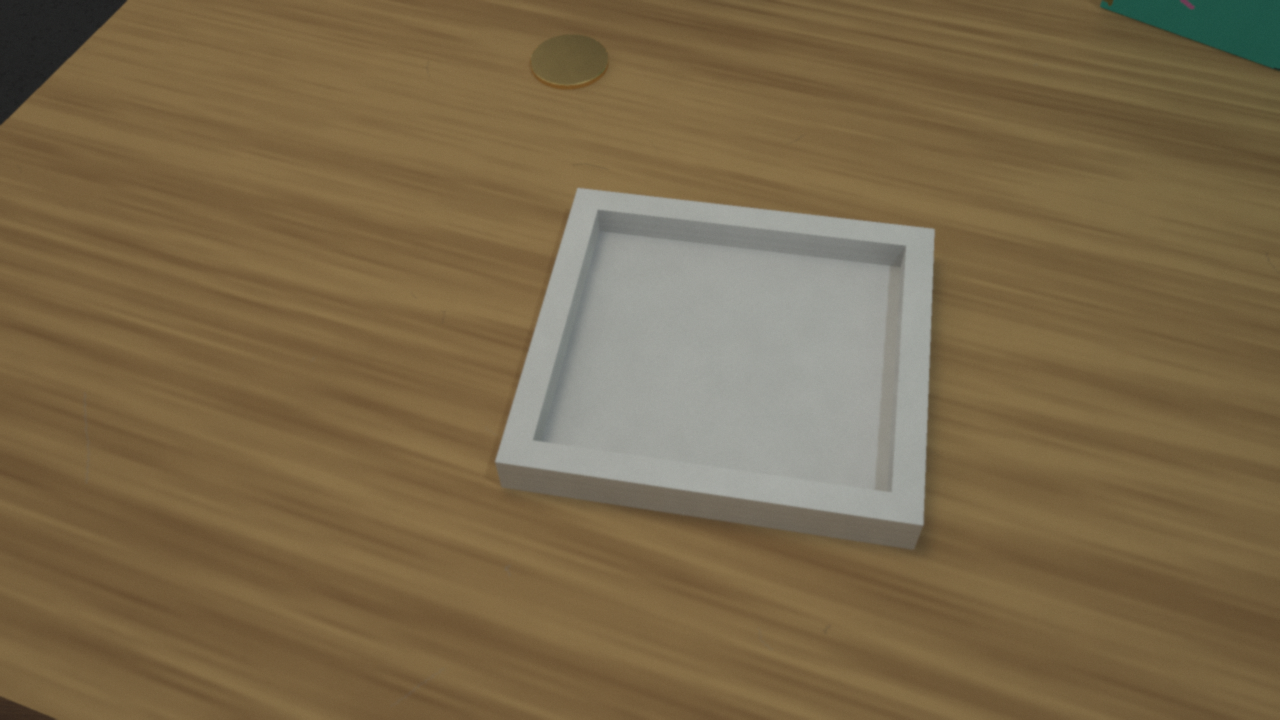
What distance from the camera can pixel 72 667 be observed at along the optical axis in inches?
8.99

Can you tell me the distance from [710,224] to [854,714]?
12.4 centimetres

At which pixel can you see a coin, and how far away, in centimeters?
[569,61], 33.5 centimeters

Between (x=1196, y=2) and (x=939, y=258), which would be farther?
(x=1196, y=2)

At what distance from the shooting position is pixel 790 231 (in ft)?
0.917

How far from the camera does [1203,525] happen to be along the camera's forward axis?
0.791 ft

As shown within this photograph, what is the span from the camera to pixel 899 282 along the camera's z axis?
0.279 metres

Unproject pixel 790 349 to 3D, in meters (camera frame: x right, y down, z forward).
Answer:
(0.036, -0.003, 0.268)

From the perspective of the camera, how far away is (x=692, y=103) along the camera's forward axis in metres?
0.325

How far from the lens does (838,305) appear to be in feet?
0.904

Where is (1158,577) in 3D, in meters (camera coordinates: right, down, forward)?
(0.109, 0.046, 0.234)

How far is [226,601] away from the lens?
0.236 metres

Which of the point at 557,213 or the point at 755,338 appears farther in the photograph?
the point at 557,213

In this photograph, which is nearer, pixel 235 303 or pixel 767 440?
pixel 767 440

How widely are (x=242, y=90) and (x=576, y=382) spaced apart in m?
0.152

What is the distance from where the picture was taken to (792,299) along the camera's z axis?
0.277 m

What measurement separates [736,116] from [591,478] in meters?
0.132

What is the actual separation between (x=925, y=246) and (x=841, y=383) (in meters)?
0.043
